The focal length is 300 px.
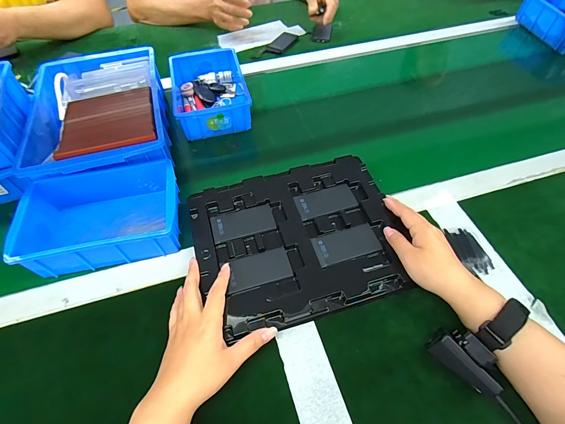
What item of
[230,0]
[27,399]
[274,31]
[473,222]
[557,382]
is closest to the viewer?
[557,382]

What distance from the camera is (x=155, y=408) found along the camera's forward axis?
0.887 ft

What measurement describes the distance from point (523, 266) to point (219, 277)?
15.90 inches

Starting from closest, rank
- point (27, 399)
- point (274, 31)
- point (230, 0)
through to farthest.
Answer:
point (27, 399) < point (230, 0) < point (274, 31)

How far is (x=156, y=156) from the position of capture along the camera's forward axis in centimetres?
46.8

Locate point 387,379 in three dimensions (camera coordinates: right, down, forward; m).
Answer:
(0.115, 0.185, 0.332)

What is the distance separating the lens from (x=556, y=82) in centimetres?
81.0

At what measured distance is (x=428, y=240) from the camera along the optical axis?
35.4 centimetres

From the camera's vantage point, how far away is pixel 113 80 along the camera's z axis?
1.787ft

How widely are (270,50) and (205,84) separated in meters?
0.212

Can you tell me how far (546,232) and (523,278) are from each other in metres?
0.098

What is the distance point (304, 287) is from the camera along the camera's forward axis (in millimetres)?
368

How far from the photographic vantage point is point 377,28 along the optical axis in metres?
0.829

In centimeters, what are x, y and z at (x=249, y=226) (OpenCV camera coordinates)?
(-4.7, 2.1, 42.1)

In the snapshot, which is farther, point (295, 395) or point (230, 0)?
point (230, 0)

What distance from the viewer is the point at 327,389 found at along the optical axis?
12.85 inches

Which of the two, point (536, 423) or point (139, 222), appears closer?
point (536, 423)

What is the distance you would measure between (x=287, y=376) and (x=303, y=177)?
0.271 m

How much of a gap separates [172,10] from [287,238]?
2.537 ft

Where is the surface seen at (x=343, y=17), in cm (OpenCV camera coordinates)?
(16.7, -53.2, 85.1)

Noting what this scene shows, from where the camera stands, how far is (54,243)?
1.374 ft

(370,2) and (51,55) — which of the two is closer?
(51,55)

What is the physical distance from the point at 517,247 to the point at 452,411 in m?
0.247
